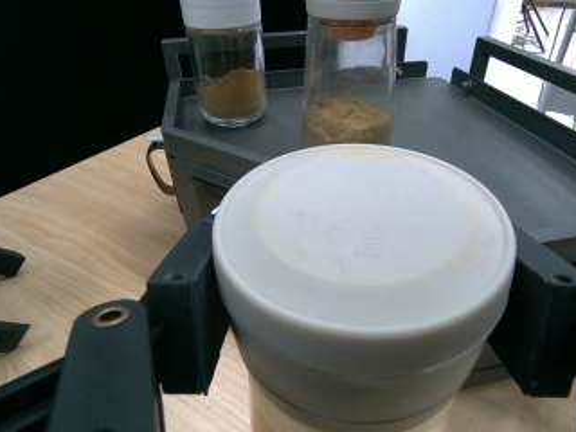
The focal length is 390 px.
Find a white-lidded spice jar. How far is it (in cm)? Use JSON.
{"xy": [364, 270], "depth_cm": 6.6}
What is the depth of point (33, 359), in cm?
27.5
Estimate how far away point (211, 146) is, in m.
0.248
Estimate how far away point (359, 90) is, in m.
0.216
